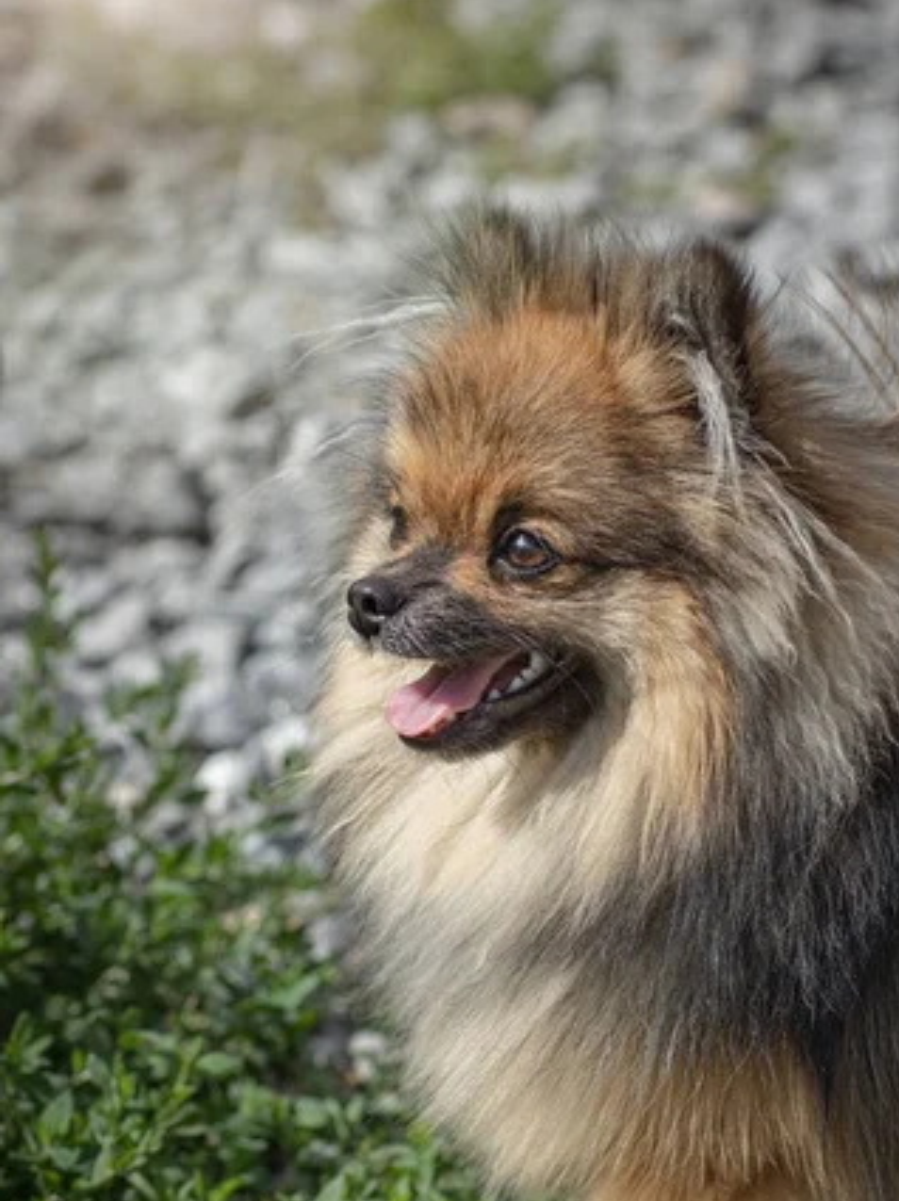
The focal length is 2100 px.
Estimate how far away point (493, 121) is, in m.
7.203
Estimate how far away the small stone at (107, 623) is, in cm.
508.6
